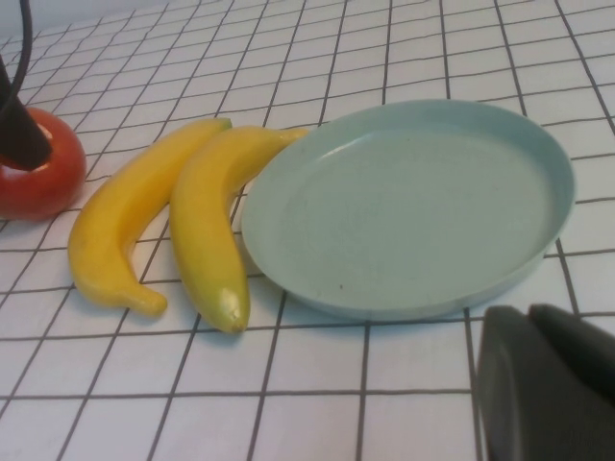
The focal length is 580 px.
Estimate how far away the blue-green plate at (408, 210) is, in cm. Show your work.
True size ≈ 17.1 cm
Edge pixels: (243, 234), (574, 187)
Apparent size = √((574 − 243)² + (234 − 187)²) = 334 px
Distance = focal length × true size / apparent size = 580 × 17.1 / 334 = 29.7 cm
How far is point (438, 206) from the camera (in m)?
0.323
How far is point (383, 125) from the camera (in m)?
0.386
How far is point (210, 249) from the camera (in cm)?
30.2
